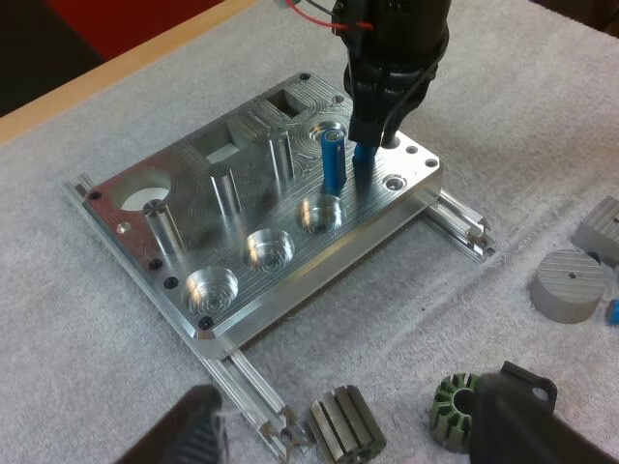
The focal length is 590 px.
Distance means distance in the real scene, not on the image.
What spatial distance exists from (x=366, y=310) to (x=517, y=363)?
11.8cm

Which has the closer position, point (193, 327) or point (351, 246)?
point (193, 327)

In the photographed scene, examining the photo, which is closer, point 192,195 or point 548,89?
point 192,195

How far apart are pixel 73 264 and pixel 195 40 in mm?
336

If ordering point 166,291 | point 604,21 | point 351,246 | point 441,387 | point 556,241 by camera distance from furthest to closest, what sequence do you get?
point 604,21 > point 556,241 > point 351,246 > point 166,291 > point 441,387

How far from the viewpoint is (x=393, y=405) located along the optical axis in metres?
0.42

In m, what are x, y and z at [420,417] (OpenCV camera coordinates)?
(0.068, 0.121, 0.410)

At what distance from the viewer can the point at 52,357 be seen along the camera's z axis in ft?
1.50

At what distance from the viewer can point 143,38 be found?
1.06 m

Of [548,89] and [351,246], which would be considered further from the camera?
[548,89]

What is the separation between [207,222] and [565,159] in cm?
33.5

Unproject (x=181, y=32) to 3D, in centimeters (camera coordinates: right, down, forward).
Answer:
(-17.3, -25.9, 72.9)

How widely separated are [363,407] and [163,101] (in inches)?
16.53

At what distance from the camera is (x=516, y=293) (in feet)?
1.53

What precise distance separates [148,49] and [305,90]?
266mm

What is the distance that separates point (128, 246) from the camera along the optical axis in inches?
17.70

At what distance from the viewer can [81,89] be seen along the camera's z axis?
2.200 feet

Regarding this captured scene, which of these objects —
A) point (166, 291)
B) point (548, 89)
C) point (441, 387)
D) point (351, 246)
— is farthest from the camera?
point (548, 89)

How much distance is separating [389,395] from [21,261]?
338 mm

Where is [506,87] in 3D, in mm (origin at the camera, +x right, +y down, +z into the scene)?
(193, -163, 621)

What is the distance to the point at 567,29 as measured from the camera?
2.221 feet

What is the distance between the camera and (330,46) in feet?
2.25

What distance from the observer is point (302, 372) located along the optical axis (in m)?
0.44
